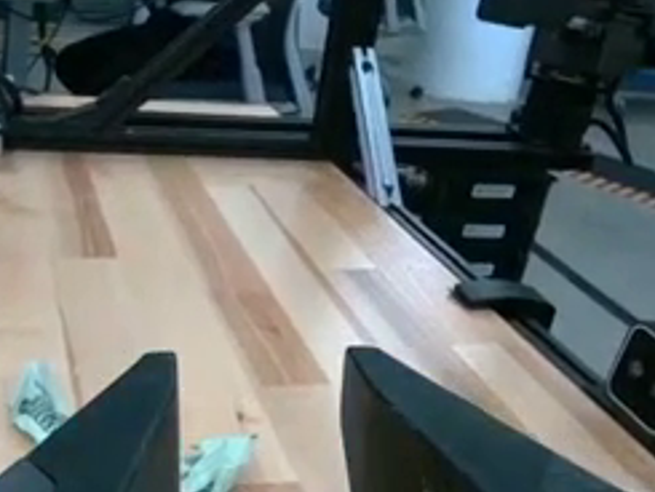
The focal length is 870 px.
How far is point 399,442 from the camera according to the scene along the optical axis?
3.39 inches

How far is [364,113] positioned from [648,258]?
2.699 metres

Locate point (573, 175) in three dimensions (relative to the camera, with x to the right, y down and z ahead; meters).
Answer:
(0.249, -0.074, 0.944)

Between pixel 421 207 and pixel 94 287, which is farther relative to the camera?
pixel 421 207

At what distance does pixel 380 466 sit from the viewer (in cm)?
9.1

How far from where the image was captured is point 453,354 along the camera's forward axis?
1.716ft

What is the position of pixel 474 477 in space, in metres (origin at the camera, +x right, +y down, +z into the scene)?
(0.012, 0.019, 0.073)

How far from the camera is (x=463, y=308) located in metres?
0.586

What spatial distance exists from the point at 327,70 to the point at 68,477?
75.6 cm

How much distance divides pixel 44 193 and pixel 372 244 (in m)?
0.252

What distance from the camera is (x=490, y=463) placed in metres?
0.076

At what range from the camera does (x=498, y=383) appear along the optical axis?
50.0cm

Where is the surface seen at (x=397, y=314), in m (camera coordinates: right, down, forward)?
(0.041, 0.043, 0.558)

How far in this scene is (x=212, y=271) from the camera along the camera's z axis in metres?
0.567

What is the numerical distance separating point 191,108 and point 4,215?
306mm

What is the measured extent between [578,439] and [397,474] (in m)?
0.401

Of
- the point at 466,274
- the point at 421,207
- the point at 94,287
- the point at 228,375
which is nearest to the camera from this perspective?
the point at 228,375

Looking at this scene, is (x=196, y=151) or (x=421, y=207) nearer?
(x=196, y=151)

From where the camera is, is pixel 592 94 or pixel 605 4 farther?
pixel 592 94

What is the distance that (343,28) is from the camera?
2.568ft

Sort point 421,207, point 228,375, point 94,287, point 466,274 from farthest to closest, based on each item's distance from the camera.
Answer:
point 421,207
point 466,274
point 94,287
point 228,375

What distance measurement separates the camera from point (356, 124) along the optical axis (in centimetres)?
81.5

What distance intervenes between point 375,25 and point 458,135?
182mm
